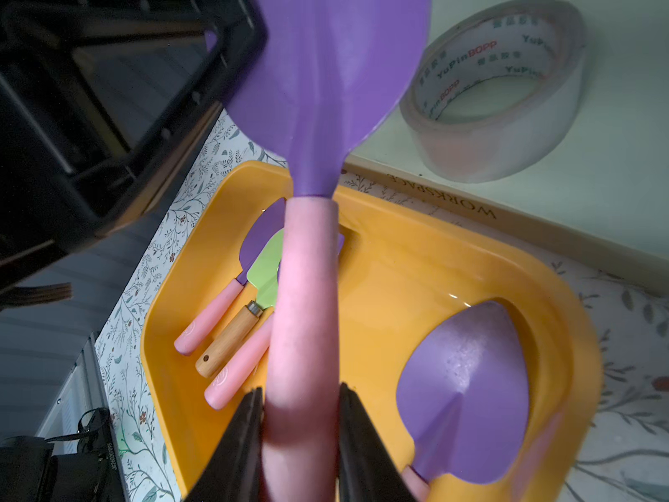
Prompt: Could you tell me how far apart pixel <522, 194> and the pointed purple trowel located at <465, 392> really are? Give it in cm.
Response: 12.0 cm

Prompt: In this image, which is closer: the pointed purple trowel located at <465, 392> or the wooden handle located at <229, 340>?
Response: the pointed purple trowel

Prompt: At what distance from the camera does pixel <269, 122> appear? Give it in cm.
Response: 9.4 cm

